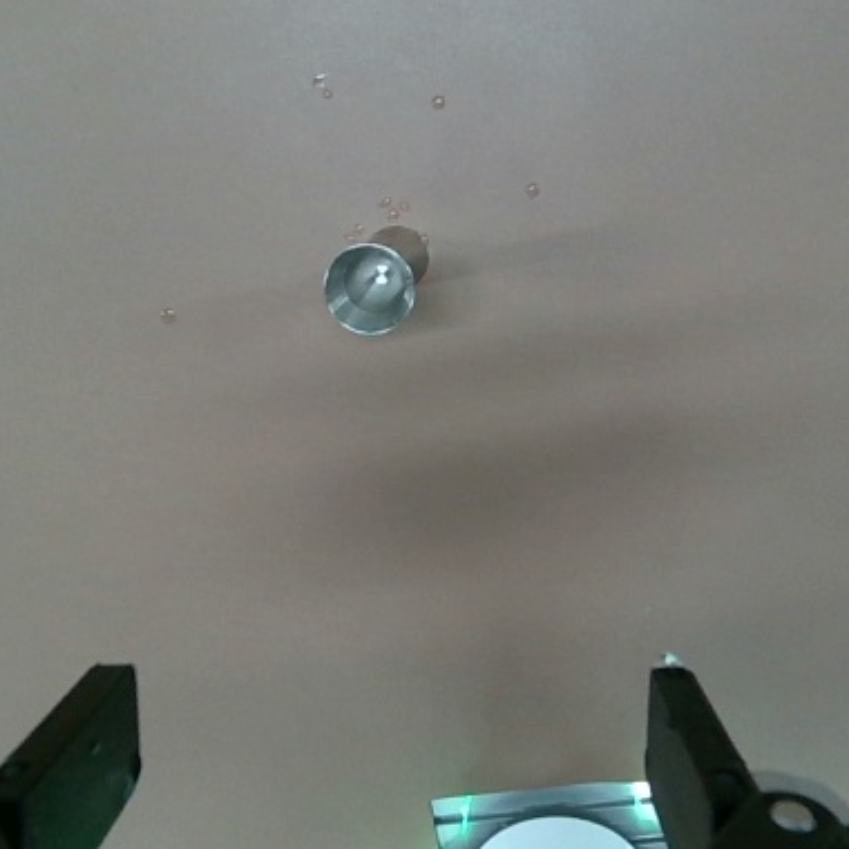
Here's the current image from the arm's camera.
### What is the depth value of the metal jigger near 371,278 in millimeters?
449 mm

### What is the up/down distance the TCP must travel in the tool frame to align with the metal jigger near 371,278 in millimeters?
up by 77 mm

### hmm, the metal jigger near 371,278... left of my hand or right?
left

